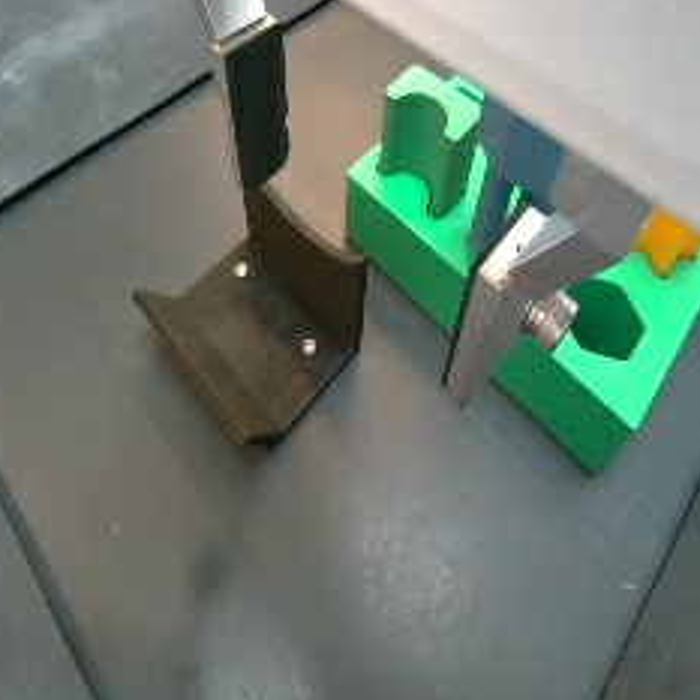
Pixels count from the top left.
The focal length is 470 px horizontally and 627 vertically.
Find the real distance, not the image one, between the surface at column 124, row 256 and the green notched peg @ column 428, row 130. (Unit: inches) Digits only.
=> 9.8
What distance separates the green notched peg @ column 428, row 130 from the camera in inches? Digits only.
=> 12.9
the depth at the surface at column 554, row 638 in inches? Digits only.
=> 10.6
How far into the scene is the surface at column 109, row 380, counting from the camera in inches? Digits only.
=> 12.9
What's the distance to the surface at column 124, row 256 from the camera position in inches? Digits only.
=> 14.8
